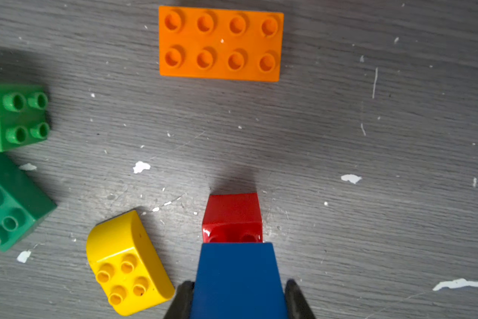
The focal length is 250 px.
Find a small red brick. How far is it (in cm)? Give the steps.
Location: (233, 213)
Endpoints: (203, 218), (261, 217)
Span in pixels = √((261 - 203)² + (218 - 217)²) = 58 px
True span ≈ 3.1 cm
Depth = focal length · true span / span in pixels = 250 · 3.1 / 58 = 13.4 cm
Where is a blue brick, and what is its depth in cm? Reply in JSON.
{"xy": [238, 264], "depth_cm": 9.5}
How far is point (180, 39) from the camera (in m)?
0.124
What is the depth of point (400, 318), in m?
0.178
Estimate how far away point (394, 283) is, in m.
0.173
